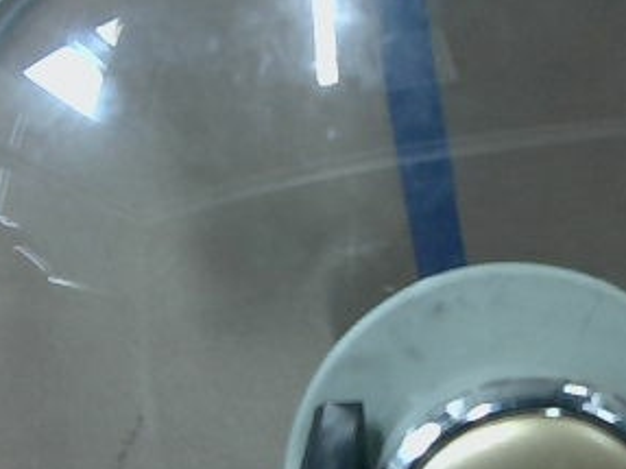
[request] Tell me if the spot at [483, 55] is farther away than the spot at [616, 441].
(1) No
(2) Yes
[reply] (2) Yes
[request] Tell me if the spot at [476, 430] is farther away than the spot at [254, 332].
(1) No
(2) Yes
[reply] (1) No
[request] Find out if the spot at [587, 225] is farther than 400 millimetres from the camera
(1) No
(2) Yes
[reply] (1) No
